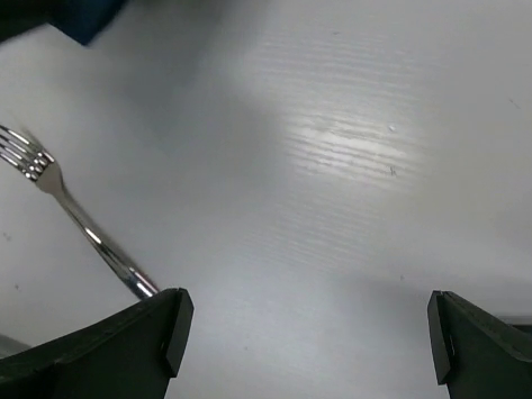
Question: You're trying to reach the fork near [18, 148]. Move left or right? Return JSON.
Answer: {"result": "left"}

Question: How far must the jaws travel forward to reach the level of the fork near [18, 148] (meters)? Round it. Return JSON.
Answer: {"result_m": 0.18}

